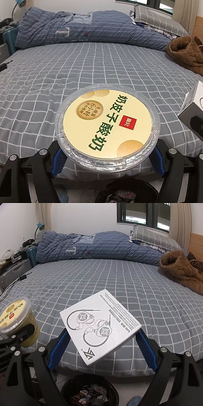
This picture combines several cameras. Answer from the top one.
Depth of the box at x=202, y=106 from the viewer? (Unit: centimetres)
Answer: Maybe 10.2 cm.
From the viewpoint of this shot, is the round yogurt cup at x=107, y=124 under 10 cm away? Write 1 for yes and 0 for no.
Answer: 1
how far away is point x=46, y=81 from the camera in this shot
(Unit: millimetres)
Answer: Maybe 401 mm.
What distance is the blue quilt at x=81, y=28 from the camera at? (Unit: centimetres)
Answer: 78.8 cm or so.
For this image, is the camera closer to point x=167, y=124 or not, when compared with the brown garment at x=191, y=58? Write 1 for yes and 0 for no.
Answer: 1
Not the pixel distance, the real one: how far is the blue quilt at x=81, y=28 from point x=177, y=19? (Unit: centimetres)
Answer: I get 125.6 cm.
